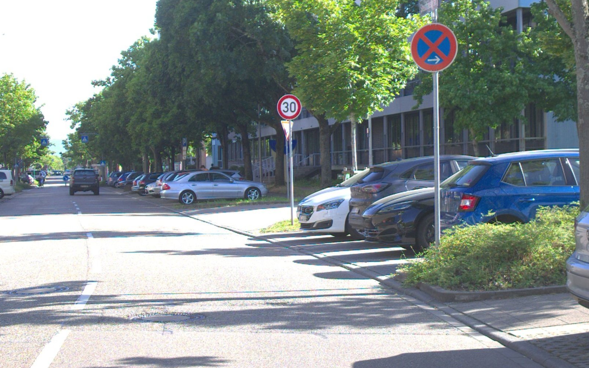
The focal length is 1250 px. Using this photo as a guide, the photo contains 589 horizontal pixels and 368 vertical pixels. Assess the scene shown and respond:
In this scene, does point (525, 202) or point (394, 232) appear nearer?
point (525, 202)

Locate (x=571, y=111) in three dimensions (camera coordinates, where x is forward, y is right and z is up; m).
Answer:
(46.02, 10.17, 2.63)

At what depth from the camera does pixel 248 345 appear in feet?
34.6

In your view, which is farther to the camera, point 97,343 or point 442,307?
point 442,307

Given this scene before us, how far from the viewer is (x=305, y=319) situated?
40.4 feet

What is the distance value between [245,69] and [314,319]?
36846mm

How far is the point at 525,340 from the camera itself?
421 inches

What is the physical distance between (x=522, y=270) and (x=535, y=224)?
2987 millimetres

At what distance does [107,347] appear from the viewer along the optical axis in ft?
34.0

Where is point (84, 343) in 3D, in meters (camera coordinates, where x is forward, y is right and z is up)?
(10.65, -1.79, -1.35)

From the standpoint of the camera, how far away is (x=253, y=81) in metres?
58.2

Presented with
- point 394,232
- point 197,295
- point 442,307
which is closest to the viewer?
point 442,307

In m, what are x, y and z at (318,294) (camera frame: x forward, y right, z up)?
(14.73, 0.28, -1.29)

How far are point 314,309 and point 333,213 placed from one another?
35.4ft

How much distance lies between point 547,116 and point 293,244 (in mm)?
32903

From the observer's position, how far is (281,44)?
48693 millimetres

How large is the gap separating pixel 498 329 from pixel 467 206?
5.49 meters

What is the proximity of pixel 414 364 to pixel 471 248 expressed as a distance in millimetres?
5519

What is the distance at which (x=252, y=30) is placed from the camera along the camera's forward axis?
195ft

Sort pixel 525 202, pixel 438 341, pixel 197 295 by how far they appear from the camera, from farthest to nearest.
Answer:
pixel 525 202 > pixel 197 295 > pixel 438 341

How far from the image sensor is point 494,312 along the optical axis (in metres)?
12.6

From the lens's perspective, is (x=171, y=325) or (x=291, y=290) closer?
(x=171, y=325)

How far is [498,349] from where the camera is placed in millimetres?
10614
